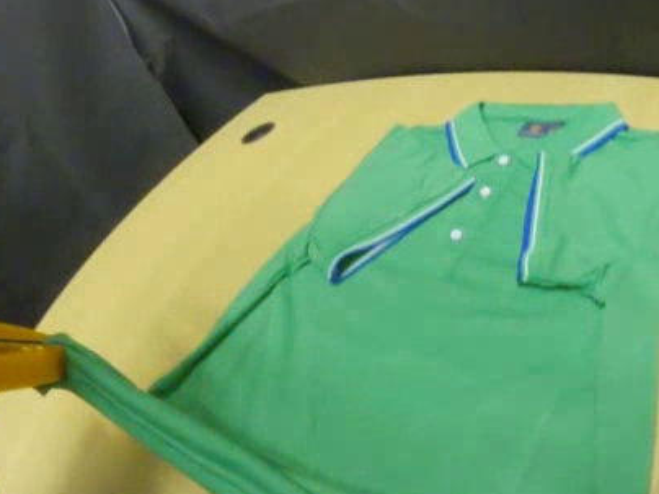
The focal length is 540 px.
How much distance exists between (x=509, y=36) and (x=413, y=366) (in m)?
0.499

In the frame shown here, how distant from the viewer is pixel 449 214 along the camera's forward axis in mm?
421

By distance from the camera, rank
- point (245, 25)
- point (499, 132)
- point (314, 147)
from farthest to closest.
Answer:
point (245, 25)
point (314, 147)
point (499, 132)

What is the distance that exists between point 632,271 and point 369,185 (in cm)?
27.6

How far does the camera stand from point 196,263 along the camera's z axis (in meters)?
0.561

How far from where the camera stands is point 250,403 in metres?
0.362

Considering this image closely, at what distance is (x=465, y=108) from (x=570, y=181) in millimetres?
198

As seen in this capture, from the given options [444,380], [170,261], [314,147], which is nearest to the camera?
[444,380]

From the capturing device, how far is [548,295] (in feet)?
1.020

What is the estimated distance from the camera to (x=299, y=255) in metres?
0.460

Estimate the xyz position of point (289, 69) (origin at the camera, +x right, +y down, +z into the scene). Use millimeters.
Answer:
(-92, -342, 854)

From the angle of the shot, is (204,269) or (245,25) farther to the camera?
(245,25)

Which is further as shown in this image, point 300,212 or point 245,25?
point 245,25

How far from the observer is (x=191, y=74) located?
37.93 inches

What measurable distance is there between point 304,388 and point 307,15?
63.5cm

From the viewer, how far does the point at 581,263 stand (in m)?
0.312

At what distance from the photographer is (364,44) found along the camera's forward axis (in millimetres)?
731

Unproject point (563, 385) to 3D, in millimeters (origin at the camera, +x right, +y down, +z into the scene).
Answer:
(127, 86, 257)

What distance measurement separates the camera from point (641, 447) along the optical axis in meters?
0.205

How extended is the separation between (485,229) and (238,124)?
0.622 m

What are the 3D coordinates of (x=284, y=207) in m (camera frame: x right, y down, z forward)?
(-0.049, -0.048, 0.561)

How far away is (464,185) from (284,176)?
0.251 m

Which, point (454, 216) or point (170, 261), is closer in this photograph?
point (454, 216)
